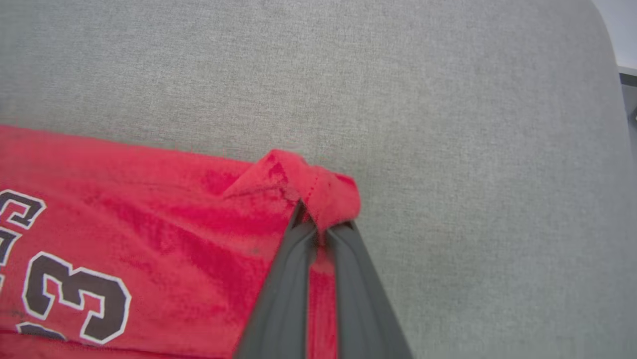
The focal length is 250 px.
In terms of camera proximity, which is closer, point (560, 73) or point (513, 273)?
point (513, 273)

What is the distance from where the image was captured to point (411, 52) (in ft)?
0.654

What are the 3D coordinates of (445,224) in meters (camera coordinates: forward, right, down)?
(0.173, 0.092, 0.034)

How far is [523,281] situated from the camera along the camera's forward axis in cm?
17.0

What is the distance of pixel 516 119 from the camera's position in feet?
0.624

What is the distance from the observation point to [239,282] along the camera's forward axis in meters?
0.161

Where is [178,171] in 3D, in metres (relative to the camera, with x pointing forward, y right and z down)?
(0.166, -0.095, -0.004)

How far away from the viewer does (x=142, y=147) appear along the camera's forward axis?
0.171m

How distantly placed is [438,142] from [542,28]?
0.538 ft

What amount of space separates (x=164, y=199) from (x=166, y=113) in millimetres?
65

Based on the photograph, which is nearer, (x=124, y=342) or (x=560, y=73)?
(x=124, y=342)

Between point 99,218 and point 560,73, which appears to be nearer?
point 99,218

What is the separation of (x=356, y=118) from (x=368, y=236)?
0.087 m

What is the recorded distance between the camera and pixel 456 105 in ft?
0.622

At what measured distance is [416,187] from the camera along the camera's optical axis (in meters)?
0.177

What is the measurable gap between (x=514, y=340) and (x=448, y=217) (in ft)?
0.326

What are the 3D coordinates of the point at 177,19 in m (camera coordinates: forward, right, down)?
(0.202, -0.118, -0.134)

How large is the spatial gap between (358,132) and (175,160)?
0.131 m

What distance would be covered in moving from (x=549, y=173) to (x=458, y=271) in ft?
0.359

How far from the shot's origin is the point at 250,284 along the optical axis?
6.32 inches

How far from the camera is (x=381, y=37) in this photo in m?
0.202
